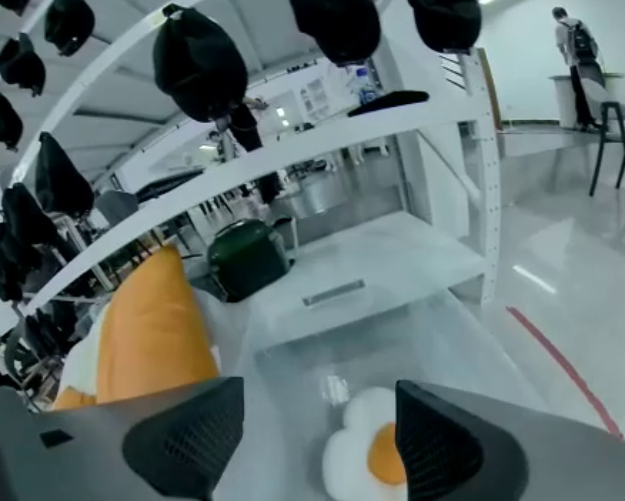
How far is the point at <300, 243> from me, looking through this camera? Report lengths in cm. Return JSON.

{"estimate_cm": 112.5}

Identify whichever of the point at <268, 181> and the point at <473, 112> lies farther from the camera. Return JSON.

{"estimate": "point at <268, 181>"}

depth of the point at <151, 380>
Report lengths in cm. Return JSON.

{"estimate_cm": 24.3}

